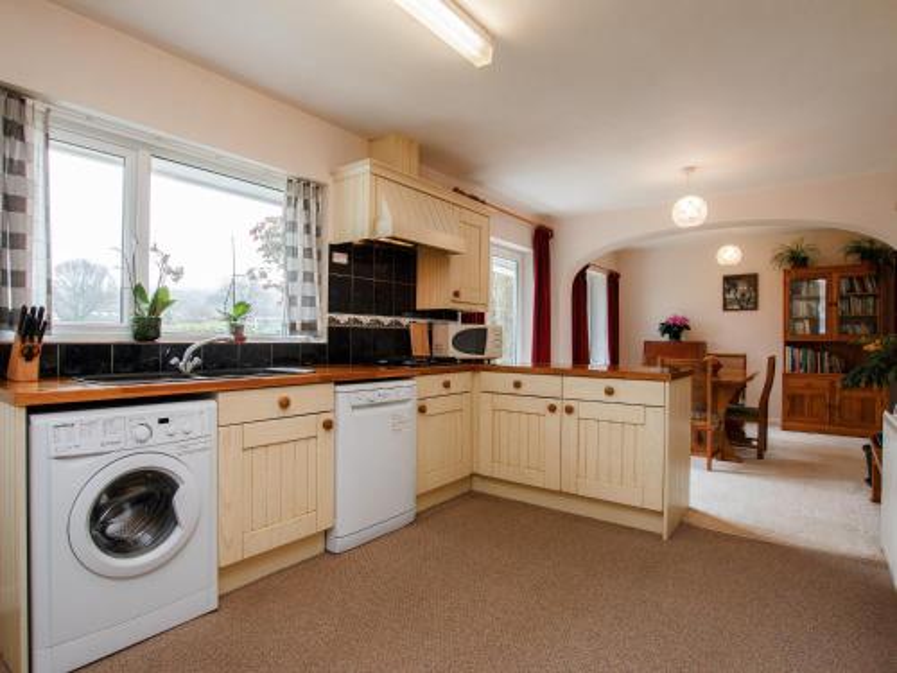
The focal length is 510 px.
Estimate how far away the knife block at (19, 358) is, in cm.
182.9
